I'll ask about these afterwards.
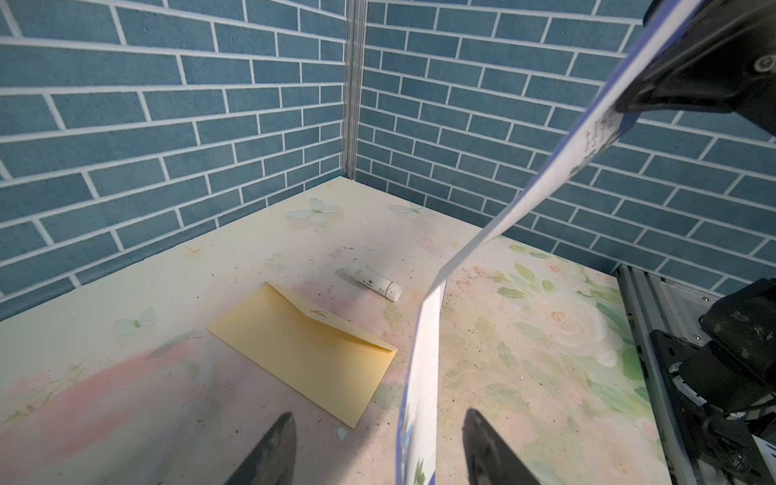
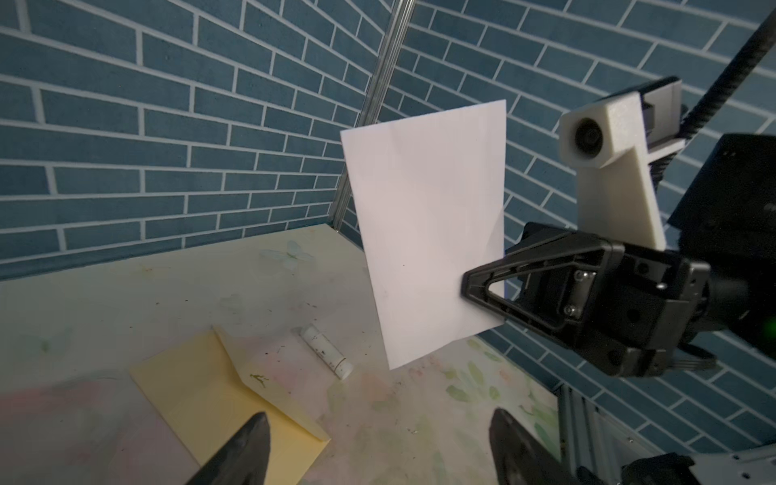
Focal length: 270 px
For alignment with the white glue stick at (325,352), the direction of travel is left.
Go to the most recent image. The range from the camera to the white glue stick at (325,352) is 0.41 meters.
